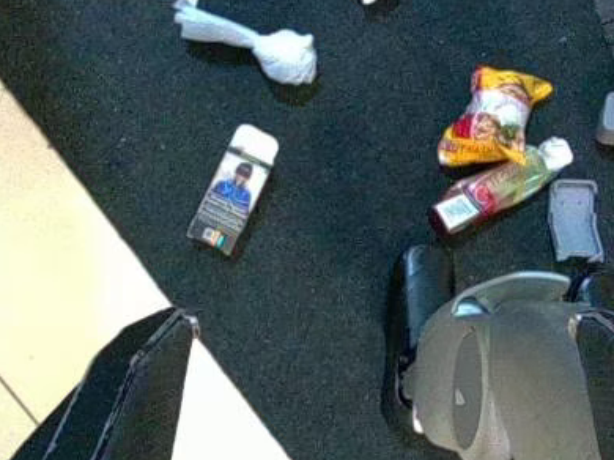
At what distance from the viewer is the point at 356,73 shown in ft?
2.123

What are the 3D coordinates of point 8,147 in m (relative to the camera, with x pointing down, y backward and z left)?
(-0.082, -0.646, 0.295)

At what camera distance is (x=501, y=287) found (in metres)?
0.339

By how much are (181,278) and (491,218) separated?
1.068 ft

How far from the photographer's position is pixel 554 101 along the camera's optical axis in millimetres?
656

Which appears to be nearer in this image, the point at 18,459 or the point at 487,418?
the point at 18,459

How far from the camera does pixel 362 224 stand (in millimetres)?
652

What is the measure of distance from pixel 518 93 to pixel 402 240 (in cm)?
18.6

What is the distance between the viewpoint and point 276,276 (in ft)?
2.139

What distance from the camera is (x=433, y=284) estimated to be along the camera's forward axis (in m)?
0.648

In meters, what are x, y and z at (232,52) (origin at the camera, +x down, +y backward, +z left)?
(-0.177, -0.643, 0.074)

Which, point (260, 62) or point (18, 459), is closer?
point (18, 459)

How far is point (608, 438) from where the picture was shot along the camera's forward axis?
0.097 m

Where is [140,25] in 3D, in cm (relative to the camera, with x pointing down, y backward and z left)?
(-20.2, -64.1, 16.3)

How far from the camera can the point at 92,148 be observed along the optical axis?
2.118ft

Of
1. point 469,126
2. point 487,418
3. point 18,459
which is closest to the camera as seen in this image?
point 18,459

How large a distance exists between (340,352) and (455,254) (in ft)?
0.515

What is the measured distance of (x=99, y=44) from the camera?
64.2cm

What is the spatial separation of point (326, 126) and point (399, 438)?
0.334 m

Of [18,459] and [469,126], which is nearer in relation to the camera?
[18,459]

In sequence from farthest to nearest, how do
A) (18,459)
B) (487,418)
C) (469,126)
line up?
(469,126) → (487,418) → (18,459)

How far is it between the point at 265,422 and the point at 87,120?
1.162 feet

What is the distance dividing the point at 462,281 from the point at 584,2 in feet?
1.049
